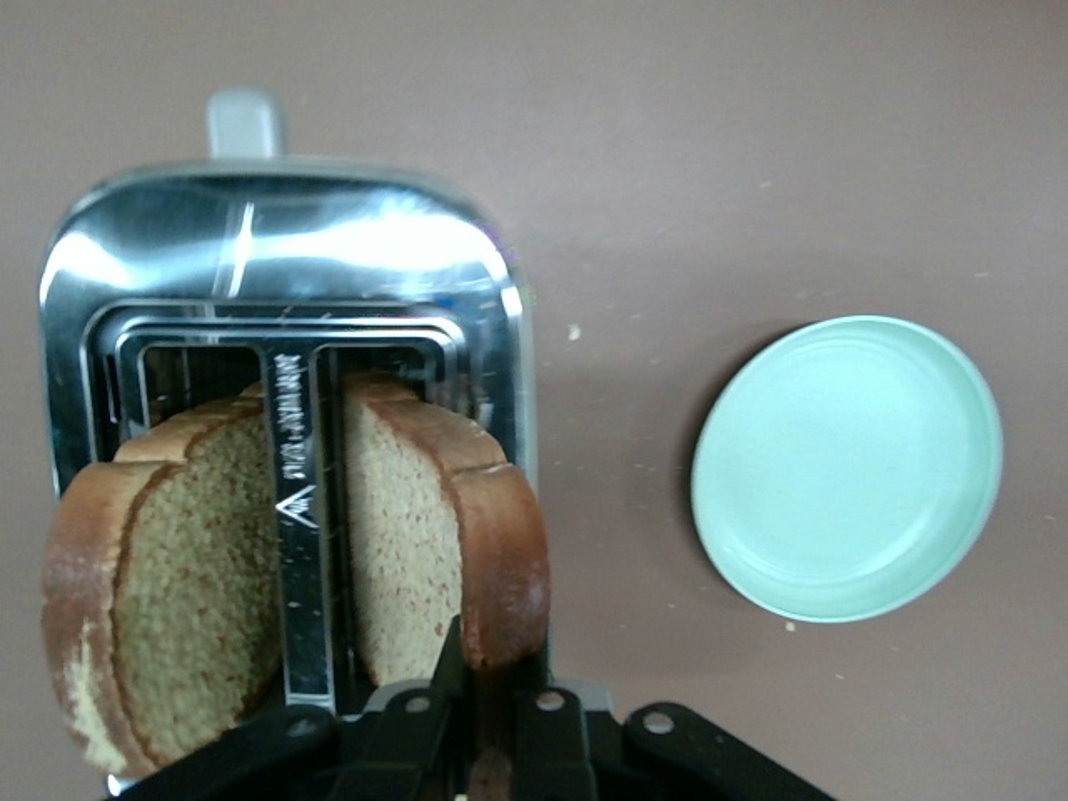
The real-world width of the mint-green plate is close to 7.9 inches.
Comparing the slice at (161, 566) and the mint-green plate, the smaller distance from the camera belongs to the slice.
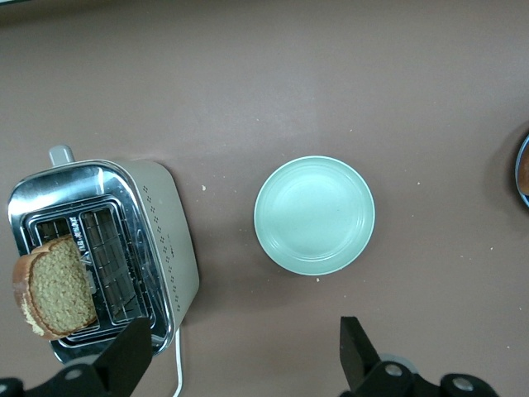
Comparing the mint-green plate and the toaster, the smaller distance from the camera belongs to the toaster.
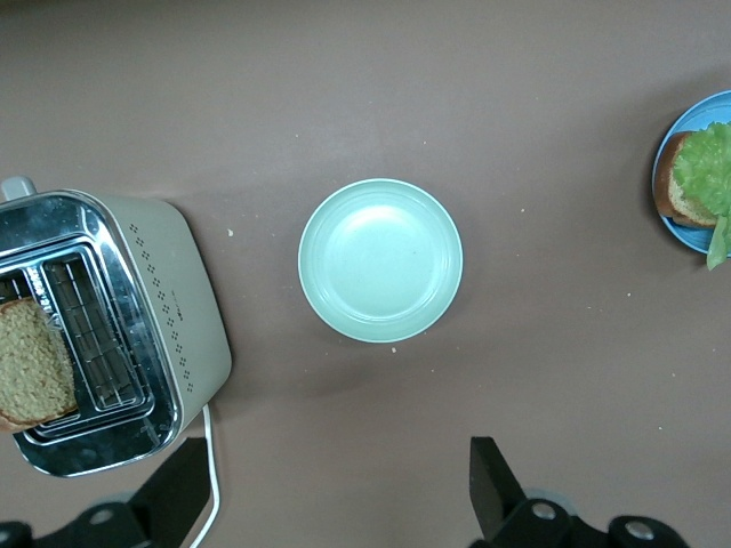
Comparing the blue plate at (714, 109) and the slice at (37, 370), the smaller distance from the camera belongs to the slice.
